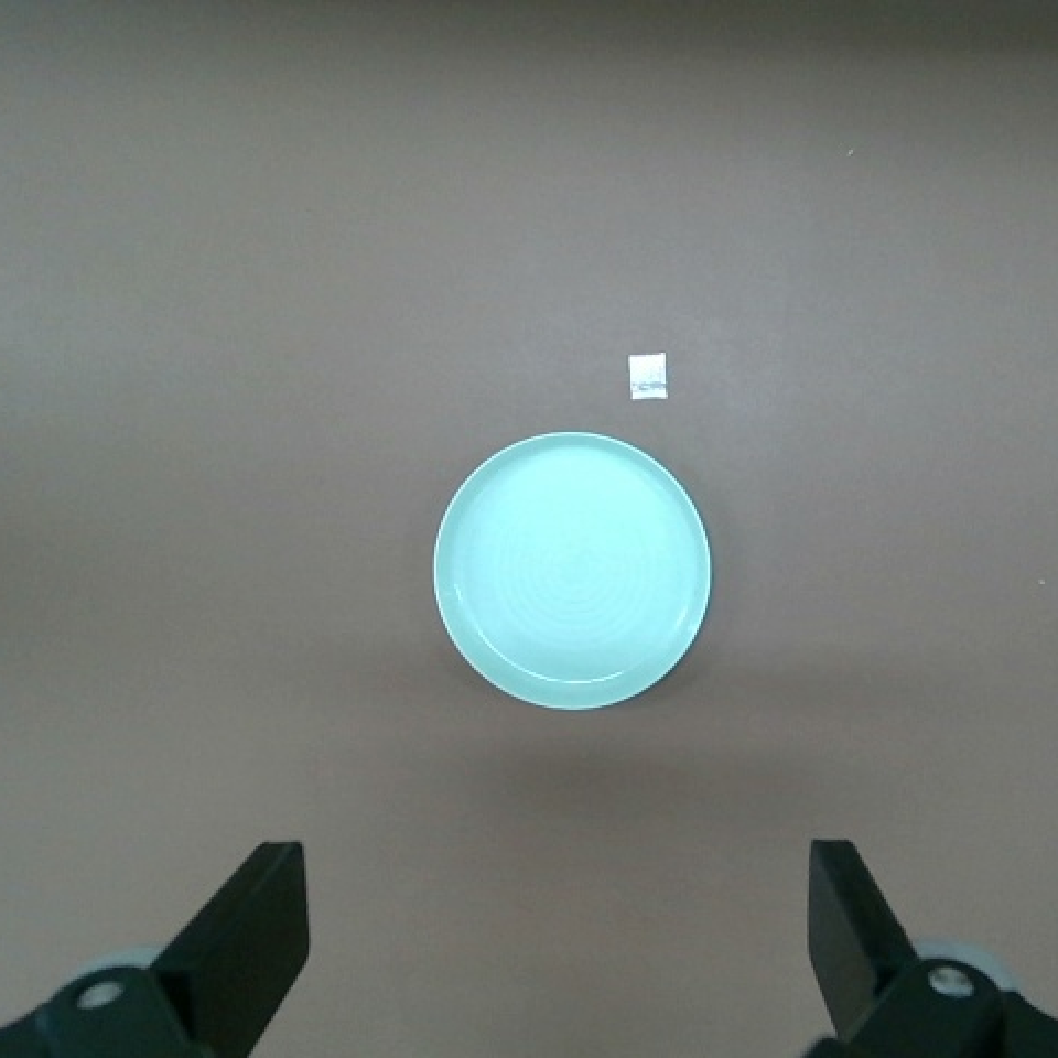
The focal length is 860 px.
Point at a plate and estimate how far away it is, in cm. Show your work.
Location: (574, 545)
Endpoints: (435, 570), (710, 570)
Apparent size = 710 - 435 = 275 px
True size ~ 18.4 cm
Depth = focal length * true size / apparent size = 860 * 18.4 / 275 = 57.5 cm
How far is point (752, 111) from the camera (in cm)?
54.9
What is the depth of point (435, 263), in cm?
56.9
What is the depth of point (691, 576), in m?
0.566
